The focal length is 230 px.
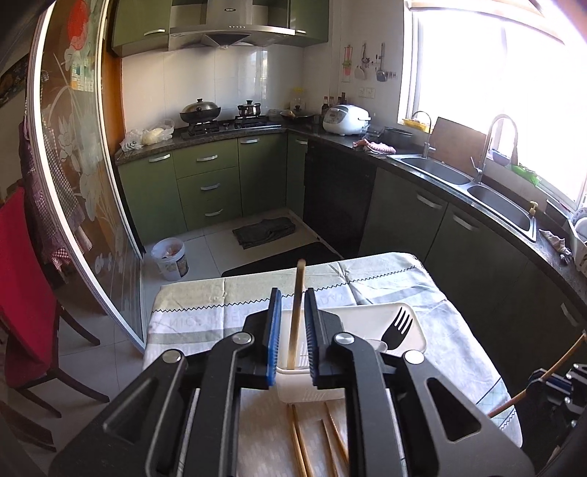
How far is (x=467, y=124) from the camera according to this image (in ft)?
3.147

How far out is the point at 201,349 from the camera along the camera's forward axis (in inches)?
12.40

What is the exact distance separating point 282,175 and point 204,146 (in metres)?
0.689

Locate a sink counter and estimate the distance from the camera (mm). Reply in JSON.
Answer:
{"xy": [477, 184], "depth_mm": 840}

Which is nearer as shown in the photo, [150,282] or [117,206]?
[117,206]

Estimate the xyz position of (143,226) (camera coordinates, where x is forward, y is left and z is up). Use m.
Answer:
(1.428, 1.109, 0.101)

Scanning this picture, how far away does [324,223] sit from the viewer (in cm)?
155.9

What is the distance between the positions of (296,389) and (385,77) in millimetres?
1842

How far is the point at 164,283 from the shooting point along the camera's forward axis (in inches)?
52.29

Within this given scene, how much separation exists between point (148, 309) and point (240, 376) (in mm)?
1430

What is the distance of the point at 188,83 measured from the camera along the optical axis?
1430mm

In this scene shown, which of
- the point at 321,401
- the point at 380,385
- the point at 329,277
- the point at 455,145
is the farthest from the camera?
the point at 455,145

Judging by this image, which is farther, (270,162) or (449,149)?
(270,162)

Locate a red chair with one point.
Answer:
(22,294)

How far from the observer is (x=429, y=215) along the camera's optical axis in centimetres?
81.9

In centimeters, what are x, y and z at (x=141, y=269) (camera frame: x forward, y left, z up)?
(135.8, 108.3, -21.2)

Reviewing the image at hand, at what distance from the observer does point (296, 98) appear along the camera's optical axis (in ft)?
6.454

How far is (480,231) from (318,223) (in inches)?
44.89

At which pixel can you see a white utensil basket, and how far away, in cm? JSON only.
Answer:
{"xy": [367, 319], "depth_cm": 20.8}

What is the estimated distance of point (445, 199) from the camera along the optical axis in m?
0.725

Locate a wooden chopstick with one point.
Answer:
(296, 312)

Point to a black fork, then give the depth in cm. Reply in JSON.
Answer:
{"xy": [394, 327], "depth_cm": 19.9}
